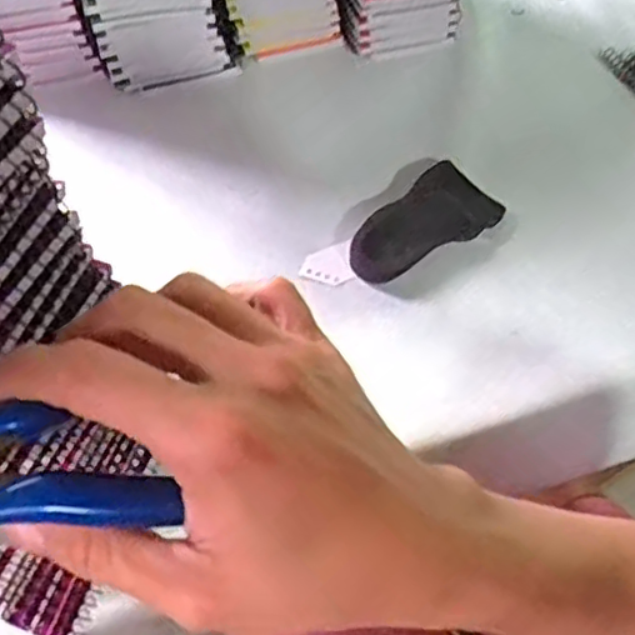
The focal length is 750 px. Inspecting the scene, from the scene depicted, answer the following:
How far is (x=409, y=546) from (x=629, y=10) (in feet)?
2.090

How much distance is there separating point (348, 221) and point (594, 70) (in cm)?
28.2

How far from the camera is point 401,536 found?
0.201 meters

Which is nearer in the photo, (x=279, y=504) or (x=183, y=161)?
(x=279, y=504)

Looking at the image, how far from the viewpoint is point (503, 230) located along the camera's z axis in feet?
1.631

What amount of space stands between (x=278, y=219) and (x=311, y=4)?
0.207 m

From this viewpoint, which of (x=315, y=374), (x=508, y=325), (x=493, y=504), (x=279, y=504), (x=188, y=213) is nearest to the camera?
(x=279, y=504)

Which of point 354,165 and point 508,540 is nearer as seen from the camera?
point 508,540

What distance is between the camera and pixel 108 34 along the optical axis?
537 mm

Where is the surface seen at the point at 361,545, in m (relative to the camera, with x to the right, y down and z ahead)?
(0.012, 0.059, 0.195)

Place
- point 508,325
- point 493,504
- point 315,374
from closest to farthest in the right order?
point 315,374, point 493,504, point 508,325

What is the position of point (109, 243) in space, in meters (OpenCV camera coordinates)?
(-0.135, -0.048, 0.492)

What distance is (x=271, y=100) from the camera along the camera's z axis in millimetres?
585

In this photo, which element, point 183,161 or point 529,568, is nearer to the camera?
point 529,568

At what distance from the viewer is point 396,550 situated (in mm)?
198

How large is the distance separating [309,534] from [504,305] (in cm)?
30.5

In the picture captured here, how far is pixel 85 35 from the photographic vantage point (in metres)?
0.551

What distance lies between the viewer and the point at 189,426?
184 millimetres

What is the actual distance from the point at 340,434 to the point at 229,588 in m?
0.048

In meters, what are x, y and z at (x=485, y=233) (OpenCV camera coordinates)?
(0.113, -0.057, 0.499)

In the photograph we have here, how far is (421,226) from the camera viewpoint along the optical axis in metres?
0.488

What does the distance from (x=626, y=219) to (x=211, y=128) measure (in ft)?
1.282

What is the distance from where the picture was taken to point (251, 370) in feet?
0.647
